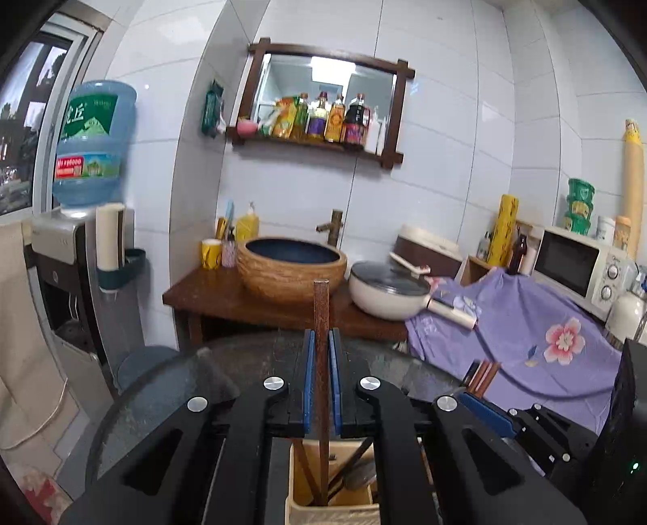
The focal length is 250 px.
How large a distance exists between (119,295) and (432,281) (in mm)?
1131

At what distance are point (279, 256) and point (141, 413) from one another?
0.773 meters

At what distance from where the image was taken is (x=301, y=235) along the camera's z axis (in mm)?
1110

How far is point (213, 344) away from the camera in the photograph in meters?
0.521

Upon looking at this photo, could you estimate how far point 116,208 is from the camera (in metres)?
0.452

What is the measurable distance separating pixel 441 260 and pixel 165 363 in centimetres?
96.7

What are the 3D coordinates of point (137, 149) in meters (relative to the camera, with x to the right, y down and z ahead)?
(-0.615, -0.407, 0.575)

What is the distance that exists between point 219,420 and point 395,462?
0.053 metres

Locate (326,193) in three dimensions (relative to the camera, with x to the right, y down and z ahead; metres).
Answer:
(0.016, -0.346, 1.058)

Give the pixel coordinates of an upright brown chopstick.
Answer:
(321, 323)

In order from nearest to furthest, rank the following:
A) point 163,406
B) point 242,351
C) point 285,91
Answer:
1. point 163,406
2. point 242,351
3. point 285,91

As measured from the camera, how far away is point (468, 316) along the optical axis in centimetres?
67.7

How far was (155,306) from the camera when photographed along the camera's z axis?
75.6 cm

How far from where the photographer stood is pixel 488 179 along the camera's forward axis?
1.043 m

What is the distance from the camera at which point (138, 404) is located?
297 millimetres

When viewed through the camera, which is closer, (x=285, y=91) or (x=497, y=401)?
(x=497, y=401)

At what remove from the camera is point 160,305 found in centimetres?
75.6

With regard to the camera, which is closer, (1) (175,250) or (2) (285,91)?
(1) (175,250)
